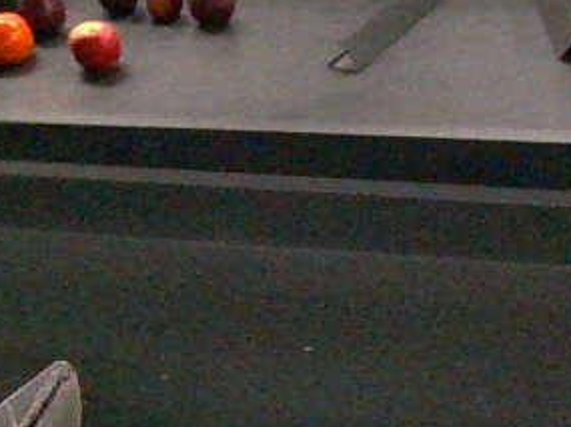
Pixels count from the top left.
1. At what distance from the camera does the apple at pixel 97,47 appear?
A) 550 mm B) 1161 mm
B
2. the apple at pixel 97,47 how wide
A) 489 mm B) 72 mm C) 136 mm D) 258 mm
B
